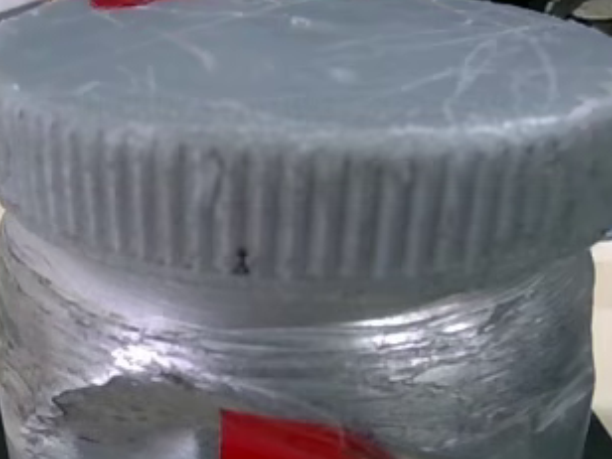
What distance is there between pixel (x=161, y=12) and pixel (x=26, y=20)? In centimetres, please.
About 1.2 centimetres.
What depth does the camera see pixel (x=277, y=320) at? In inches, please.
About 2.1 inches.
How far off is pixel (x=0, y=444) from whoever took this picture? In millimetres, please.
About 66 millimetres.
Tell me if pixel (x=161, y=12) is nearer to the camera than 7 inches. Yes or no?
Yes.
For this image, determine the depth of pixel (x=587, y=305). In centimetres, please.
About 6.4 centimetres.
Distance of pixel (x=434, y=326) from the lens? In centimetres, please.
About 5.5 centimetres.
